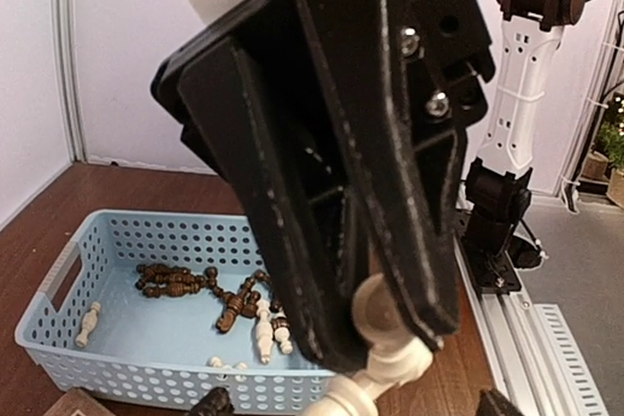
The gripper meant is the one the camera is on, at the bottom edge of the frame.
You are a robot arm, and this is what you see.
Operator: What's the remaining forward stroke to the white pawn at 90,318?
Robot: That'd be 0.213 metres.
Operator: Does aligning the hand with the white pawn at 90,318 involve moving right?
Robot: no
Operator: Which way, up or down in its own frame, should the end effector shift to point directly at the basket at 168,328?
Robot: In gripper coordinates, pointing straight at the basket at 168,328 requires the gripper to move down.
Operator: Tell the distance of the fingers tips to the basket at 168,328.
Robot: About 0.367 metres.
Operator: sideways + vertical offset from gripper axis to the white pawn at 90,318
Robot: Move 0.285 metres to the left and 0.179 metres down.
